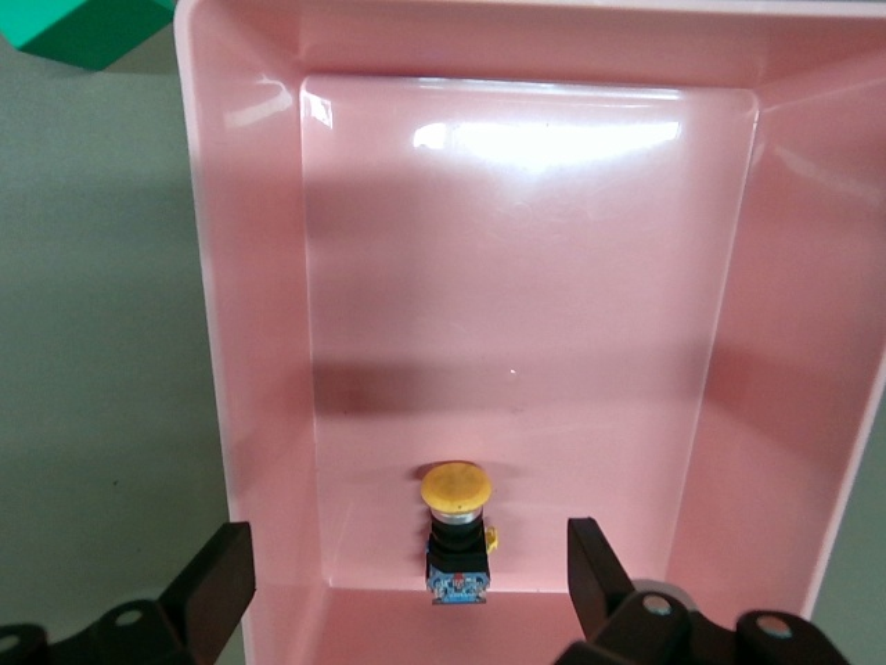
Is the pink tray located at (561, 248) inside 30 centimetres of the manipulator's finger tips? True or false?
True
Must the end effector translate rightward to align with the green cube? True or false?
False
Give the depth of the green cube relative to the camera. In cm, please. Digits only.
21
